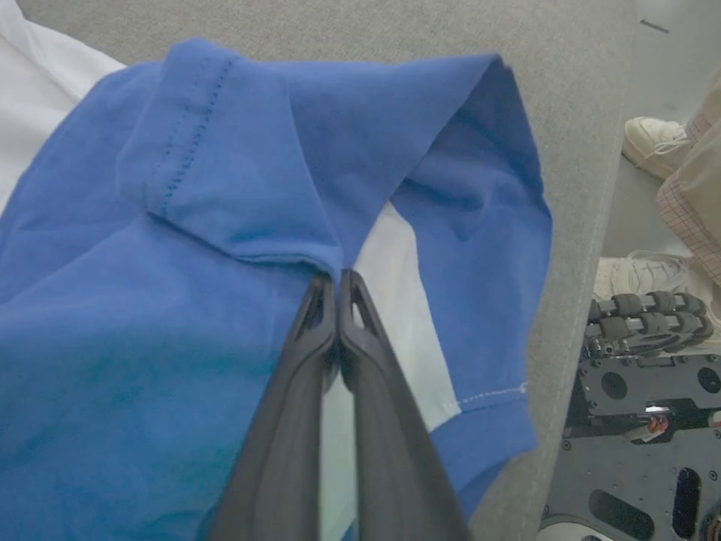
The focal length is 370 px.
Query: Compute the depth of point (671,96) in camera coordinates. [centimetres]
Result: 95.9
Query: What is the distance between the camera and point (571,344)? [centimetres]
Result: 17.7
Query: Checking: how far is point (716,278) from my camera right now? [centimetres]
Result: 51.6
Query: ok so point (720,423) and point (475,185), which one is further away from the camera in this shot
Result: point (720,423)
Query: Camera-to-point (169,409) range? [centimetres]
Result: 9.9
Query: depth from camera for point (149,27)
[centimetres]
Result: 17.6
Query: how far apart point (169,409) and point (720,423)
[centimetres]
Result: 55.1
